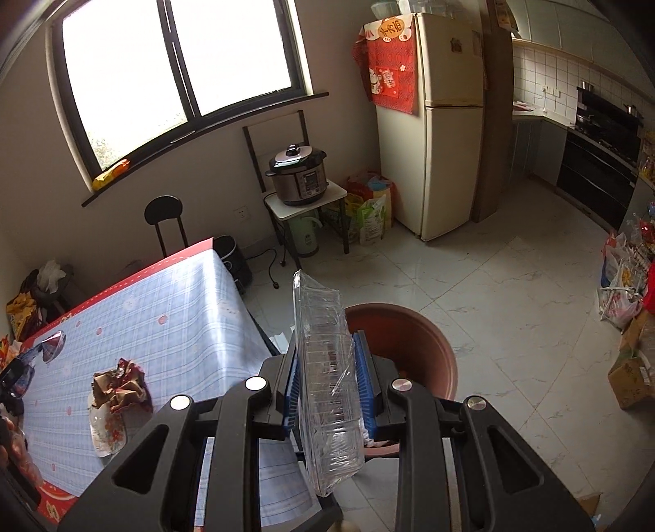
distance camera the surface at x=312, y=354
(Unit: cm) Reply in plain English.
The camera is separated from the surface at x=312, y=354 by 11 centimetres.
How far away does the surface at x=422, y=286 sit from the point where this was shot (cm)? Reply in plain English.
Relative to the camera, the surface at x=422, y=286 sits at a depth of 131 centimetres.
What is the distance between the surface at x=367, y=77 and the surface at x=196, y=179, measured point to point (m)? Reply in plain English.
From the surface at x=367, y=77 to the surface at x=196, y=179 it is 1.16 metres.
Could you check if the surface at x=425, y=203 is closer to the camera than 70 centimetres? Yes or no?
No.
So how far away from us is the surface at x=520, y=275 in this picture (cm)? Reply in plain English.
The distance from the camera to the surface at x=520, y=275 is 121 centimetres.
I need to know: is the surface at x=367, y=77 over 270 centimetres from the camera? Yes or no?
No.
